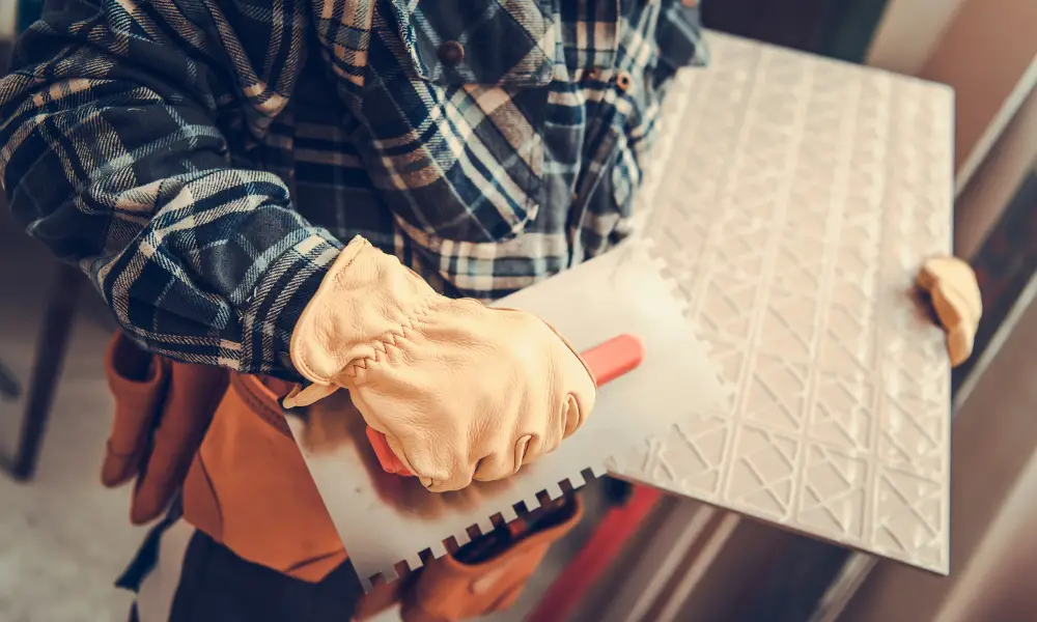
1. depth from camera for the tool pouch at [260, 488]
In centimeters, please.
67.4
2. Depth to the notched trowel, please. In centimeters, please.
61.1
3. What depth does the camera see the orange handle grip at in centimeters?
60.8
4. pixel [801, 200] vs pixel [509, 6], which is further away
pixel [801, 200]
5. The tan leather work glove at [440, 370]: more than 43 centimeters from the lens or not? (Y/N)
Y.
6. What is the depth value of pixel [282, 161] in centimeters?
63.6
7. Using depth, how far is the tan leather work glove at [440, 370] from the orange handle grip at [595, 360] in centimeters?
11.3
